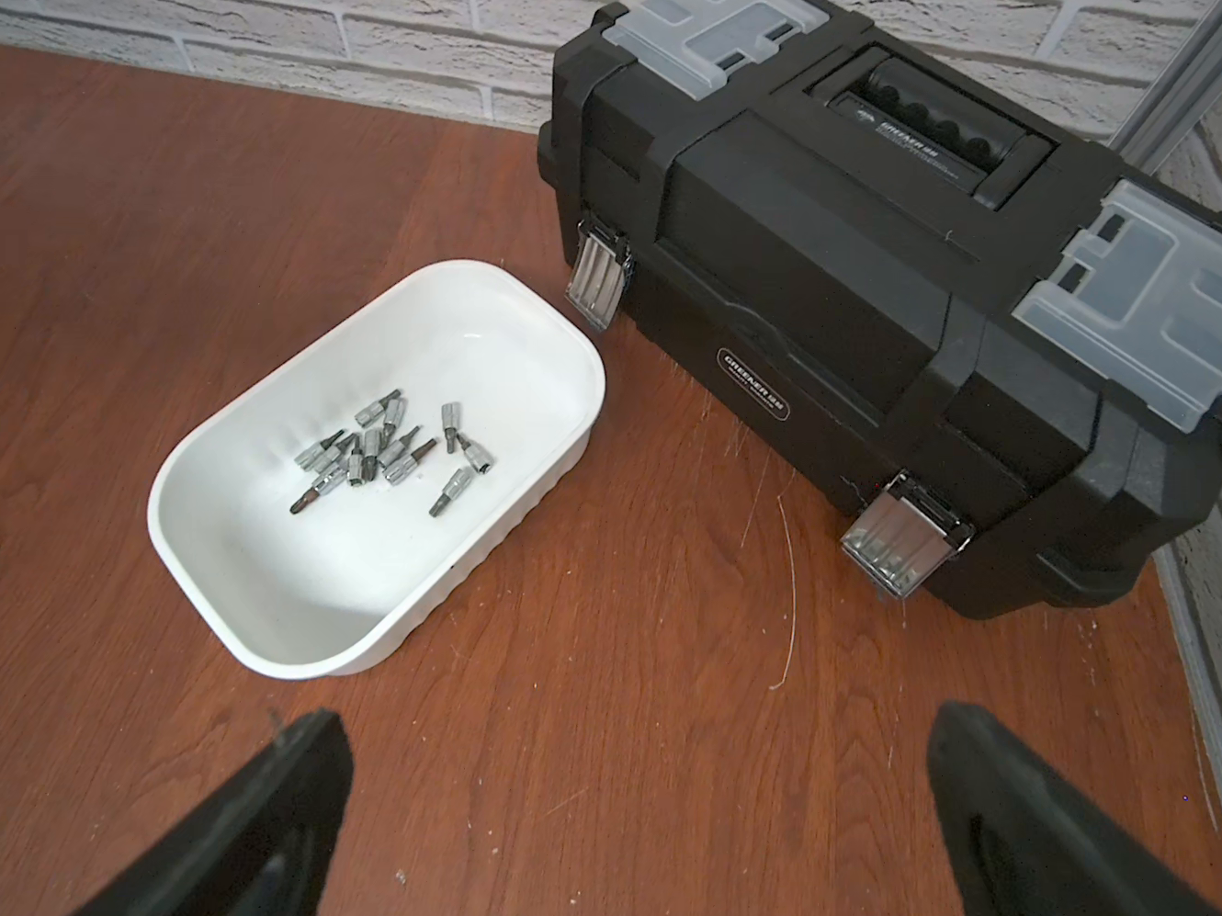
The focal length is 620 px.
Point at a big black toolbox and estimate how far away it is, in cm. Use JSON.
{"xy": [989, 329], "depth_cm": 27.4}
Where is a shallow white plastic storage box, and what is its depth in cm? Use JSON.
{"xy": [315, 585], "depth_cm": 37.3}
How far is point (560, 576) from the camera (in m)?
0.389
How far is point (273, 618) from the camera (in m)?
0.359
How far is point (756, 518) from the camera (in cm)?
41.5
